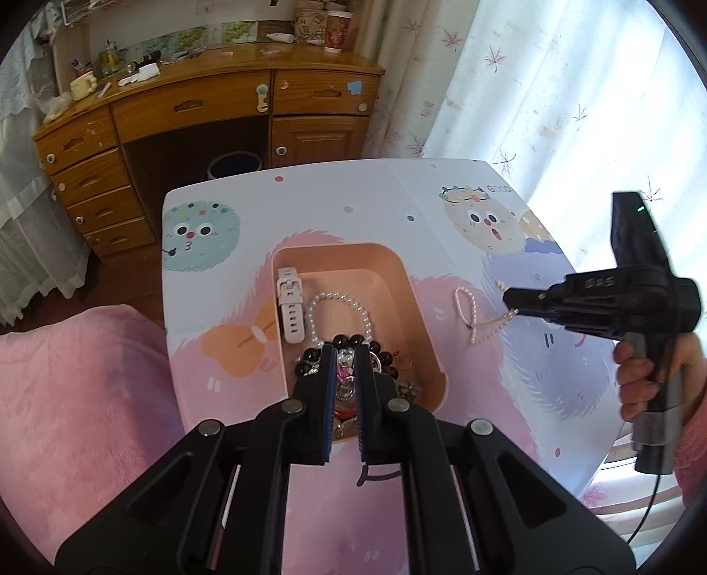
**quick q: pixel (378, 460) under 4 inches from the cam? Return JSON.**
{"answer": true}

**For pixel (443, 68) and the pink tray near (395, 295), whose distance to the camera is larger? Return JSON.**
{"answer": "pixel (443, 68)"}

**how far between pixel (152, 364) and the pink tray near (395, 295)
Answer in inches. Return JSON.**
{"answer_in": 19.1}

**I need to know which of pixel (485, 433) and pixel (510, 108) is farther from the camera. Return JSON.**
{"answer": "pixel (510, 108)"}

